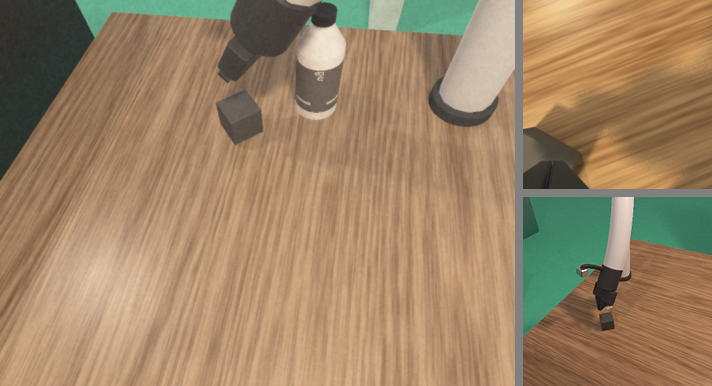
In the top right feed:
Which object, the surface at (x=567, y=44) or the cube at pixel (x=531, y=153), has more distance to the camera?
the surface at (x=567, y=44)

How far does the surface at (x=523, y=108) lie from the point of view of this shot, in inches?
9.1 inches

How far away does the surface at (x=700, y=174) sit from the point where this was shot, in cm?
23.8 centimeters

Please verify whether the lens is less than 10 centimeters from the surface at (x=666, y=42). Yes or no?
no

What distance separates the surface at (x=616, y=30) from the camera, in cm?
24.3 centimeters

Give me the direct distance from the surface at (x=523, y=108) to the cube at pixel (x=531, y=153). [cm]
6.2 centimeters

